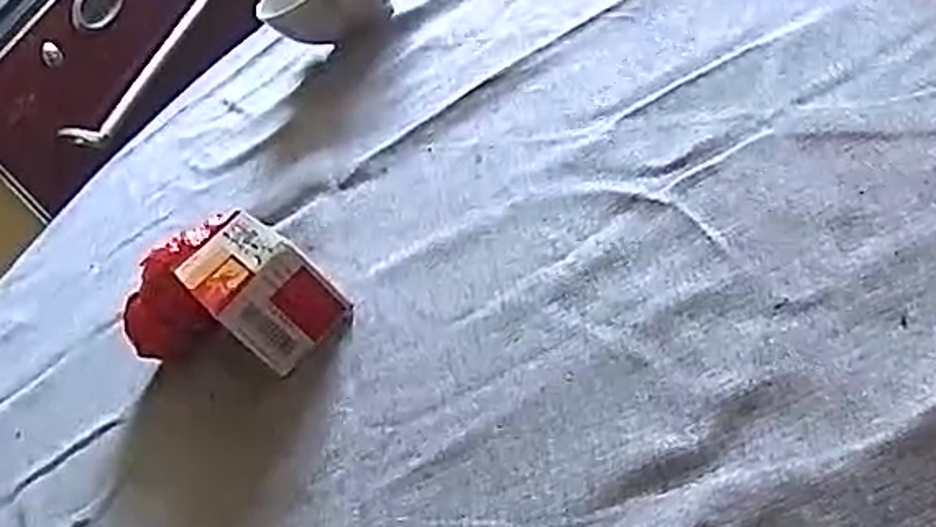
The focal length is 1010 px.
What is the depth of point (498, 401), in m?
0.358
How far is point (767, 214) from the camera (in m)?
0.328
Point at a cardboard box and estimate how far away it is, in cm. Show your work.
Pixel: (240, 274)
Edge pixels: (227, 328), (302, 253)
Size in the image = sqrt((302 - 227)^2 + (328 - 253)^2) = 106 px
True size: about 4.6 cm
Distance from the camera = focal length * true size / size in the image = 1010 * 4.6 / 106 = 43.8 cm
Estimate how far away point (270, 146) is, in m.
0.664
